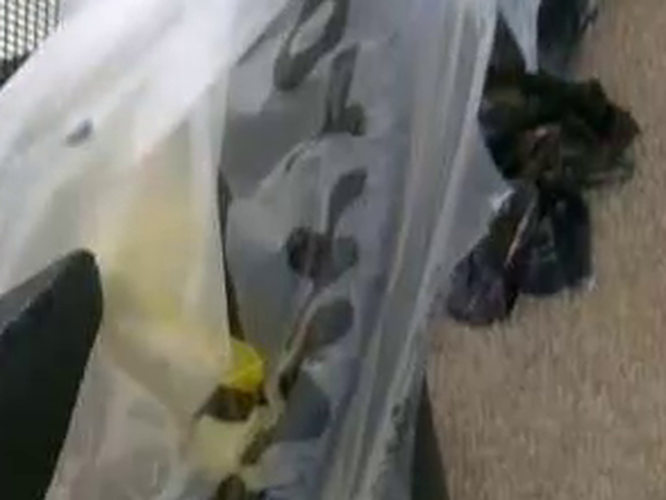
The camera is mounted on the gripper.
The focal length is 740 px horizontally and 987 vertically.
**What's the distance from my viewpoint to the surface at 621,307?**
Roughly 37.8 cm from the viewpoint.

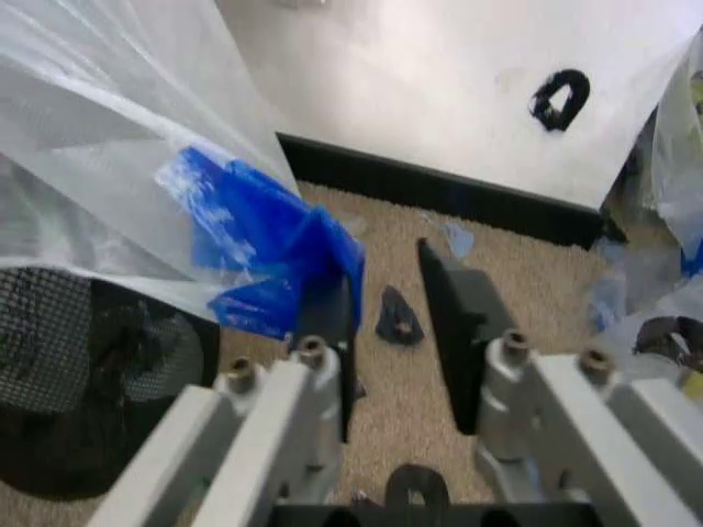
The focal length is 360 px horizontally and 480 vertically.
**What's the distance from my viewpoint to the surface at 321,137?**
Roughly 49.2 cm from the viewpoint.

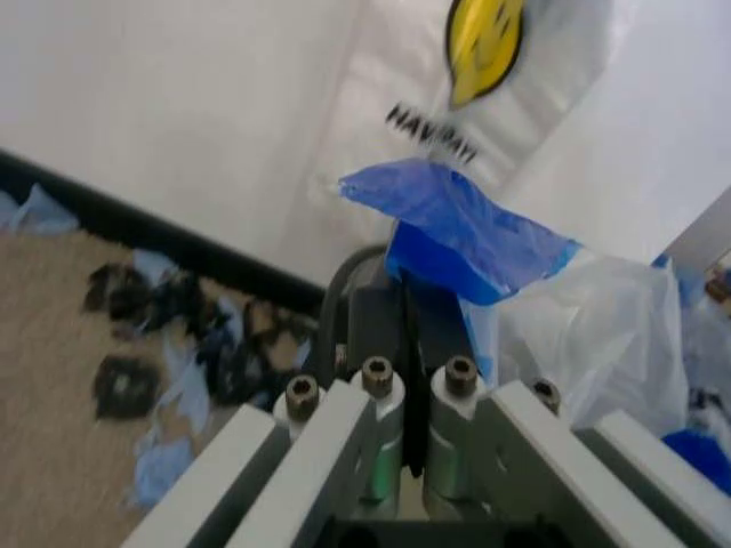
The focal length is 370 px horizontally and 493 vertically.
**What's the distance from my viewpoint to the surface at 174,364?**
Roughly 43.3 cm from the viewpoint.

